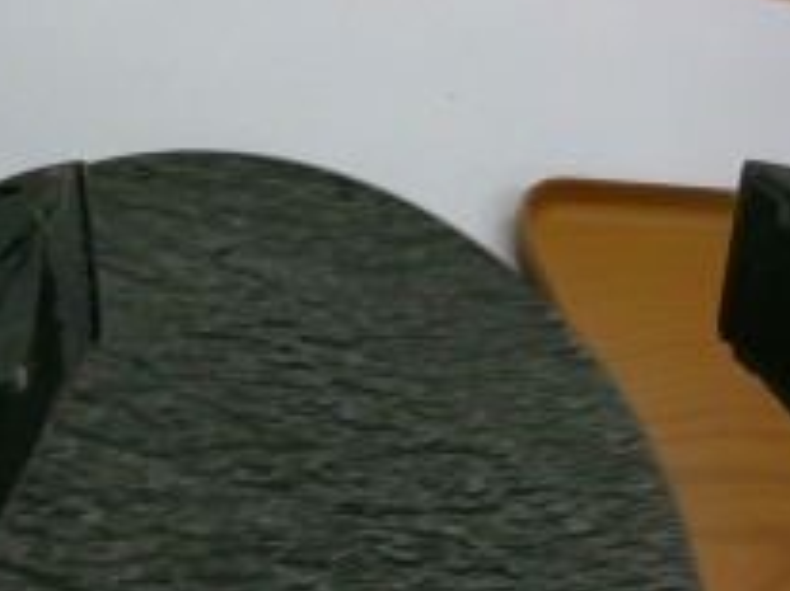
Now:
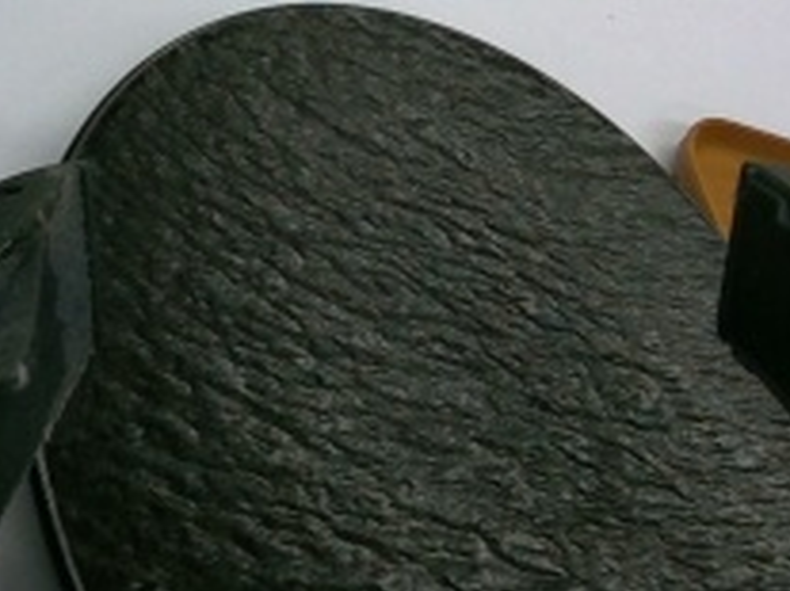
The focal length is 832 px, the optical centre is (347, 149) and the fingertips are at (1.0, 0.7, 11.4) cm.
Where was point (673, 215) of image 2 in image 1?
[495, 289]
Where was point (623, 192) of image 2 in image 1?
[443, 276]
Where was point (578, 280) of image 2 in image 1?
[399, 374]
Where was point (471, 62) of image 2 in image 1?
[273, 181]
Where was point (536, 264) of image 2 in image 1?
[352, 367]
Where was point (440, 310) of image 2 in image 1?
[246, 435]
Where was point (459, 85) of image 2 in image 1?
[263, 206]
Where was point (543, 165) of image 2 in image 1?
[357, 266]
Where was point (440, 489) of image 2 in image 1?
out of view
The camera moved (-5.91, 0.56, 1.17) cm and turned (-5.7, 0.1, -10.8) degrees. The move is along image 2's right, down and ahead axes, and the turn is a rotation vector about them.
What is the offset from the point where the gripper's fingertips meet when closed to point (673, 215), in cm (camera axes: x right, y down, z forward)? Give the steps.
In image 1: (495, 289)
Lens distortion: small
With the camera's turn undone = (495, 289) rotated by (5.7, -0.1, 10.8) degrees = (471, 230)
Parallax in x = 471 − 673 = -202 px
Pixels from centre = 471 − 347 = 124 px
Depth = (focal length × move right − pixels from centre × move ahead) / parallax = (832 × (-5.91) − 124 × 1.17) / (-202) = (-4917.12 − 145.08) / (-202) = -5062.2 / (-202) = 25.1 cm
Right of the camera = (x − centre x) × depth / focal length = (673 − 347) × 25.1 / 832 = 9.8 cm
Down from the camera = (y − centre y) × depth / focal length = (215 − 149) × 25.1 / 832 = 2.0 cm
From the fingertips = (right, down, depth) − fingertips = (9.8, 2.0, 25.1) − (1.0, 0.7, 11.4) = (8.8, 1.3, 13.7) cm
Would closing now pinch that exact spot? no
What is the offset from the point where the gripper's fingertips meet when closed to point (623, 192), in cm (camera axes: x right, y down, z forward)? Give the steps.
In image 1: (443, 276)
Lens distortion: small
With the camera's turn undone = (443, 276) rotated by (5.7, -0.1, 10.8) degrees = (423, 208)
Parallax in x = 423 − 623 = -200 px
Pixels from centre = 423 − 347 = 76 px
Depth = (focal length × move right − pixels from centre × move ahead) / parallax = (832 × (-5.91) − 76 × 1.17) / (-200) = (-4917.12 − 88.92) / (-200) = -5006.04 / (-200) = 25.0 cm
Right of the camera = (x − centre x) × depth / focal length = (623 − 347) × 25.0 / 832 = 8.3 cm
Down from the camera = (y − centre y) × depth / focal length = (192 − 149) × 25.0 / 832 = 1.3 cm
From the fingertips = (right, down, depth) − fingertips = (8.3, 1.3, 25.0) − (1.0, 0.7, 11.4) = (7.3, 0.6, 13.6) cm
Would closing now pinch that exact spot? no
